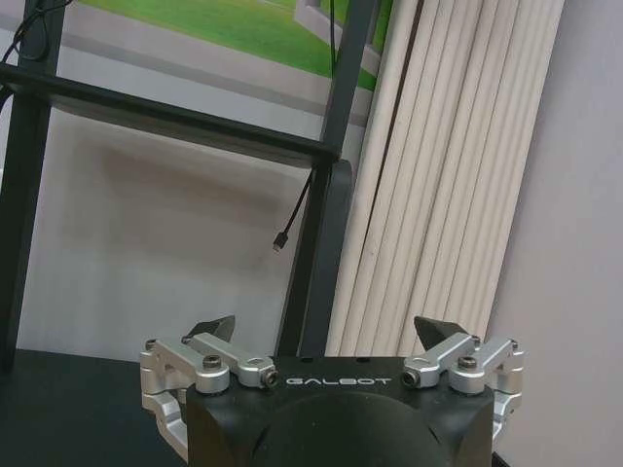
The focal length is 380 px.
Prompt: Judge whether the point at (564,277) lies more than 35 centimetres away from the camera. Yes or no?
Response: Yes

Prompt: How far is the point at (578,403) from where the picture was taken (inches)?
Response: Roughly 26.4 inches

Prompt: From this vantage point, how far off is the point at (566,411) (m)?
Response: Roughly 0.689 metres

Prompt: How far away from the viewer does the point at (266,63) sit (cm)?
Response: Roughly 81.2 centimetres

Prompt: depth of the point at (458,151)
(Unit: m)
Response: Roughly 0.788 metres

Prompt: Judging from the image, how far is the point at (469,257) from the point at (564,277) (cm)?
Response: Roughly 17.6 centimetres

